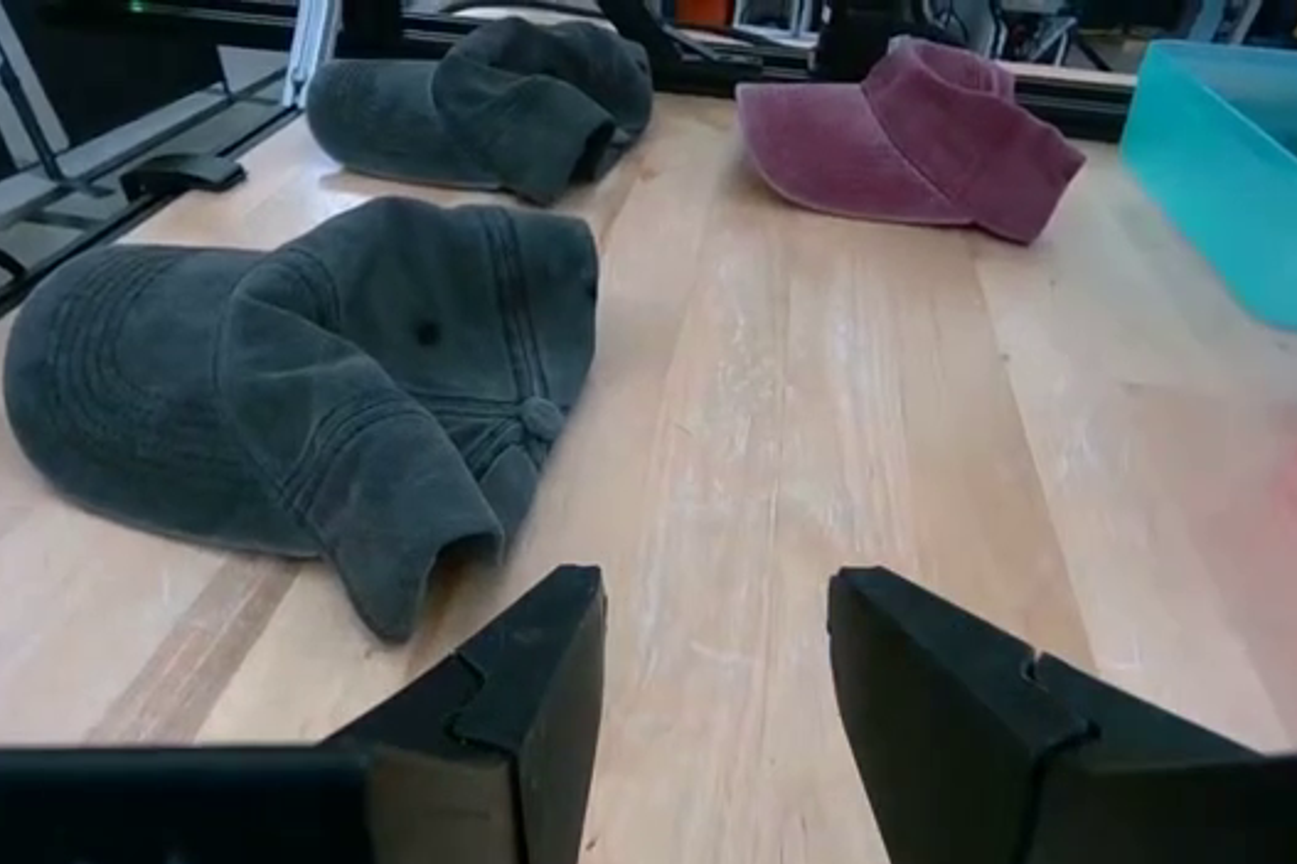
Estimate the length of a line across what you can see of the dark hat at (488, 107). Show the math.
True span: about 20.2 cm
Opposite edges: (308, 96), (647, 118)
Span in pixels = sqrt((647 - 308)^2 + (118 - 96)^2) = 340 px
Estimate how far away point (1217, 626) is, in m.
0.243
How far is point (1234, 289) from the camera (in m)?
0.401
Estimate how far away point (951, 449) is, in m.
0.300
